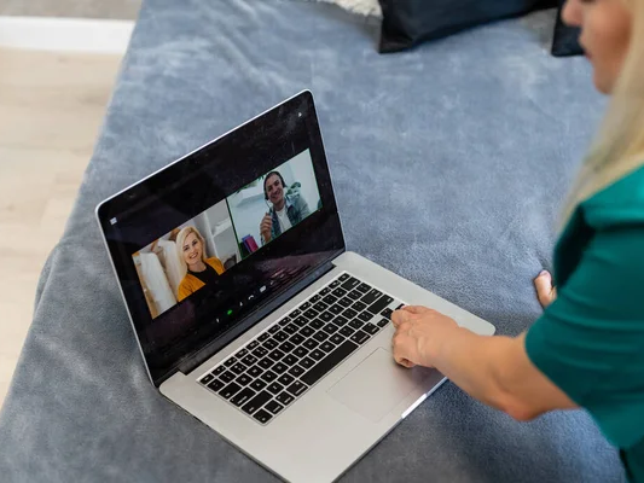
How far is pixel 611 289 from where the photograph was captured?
2.25ft

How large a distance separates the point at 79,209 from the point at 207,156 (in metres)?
0.36

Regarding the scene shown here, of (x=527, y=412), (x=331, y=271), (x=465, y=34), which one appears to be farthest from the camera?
(x=465, y=34)

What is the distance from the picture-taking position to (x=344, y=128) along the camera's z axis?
1.49 metres

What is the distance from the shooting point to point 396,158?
56.3 inches

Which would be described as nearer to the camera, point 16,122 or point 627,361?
point 627,361

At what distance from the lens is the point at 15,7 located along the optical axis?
2547mm

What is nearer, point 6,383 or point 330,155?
point 330,155

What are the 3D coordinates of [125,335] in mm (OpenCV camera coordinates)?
(-253, 120, 1119)

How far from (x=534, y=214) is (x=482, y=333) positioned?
29cm

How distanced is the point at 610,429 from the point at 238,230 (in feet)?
1.73

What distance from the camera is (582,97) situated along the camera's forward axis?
1558 mm

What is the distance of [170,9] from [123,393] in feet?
3.22

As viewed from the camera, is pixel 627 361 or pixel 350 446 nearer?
pixel 627 361

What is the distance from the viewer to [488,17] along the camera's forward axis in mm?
1709

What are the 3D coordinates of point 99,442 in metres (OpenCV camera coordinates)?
(-0.25, 0.23, 0.98)

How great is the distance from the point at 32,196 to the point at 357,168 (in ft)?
3.51

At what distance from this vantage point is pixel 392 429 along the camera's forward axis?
997 mm

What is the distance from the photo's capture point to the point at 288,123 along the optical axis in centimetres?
113

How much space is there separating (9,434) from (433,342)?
49cm

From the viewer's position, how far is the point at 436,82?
1590mm

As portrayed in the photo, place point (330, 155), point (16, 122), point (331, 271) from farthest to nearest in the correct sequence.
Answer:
point (16, 122) > point (330, 155) > point (331, 271)

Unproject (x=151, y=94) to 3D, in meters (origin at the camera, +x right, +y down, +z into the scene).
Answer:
(-0.31, -0.26, 1.57)
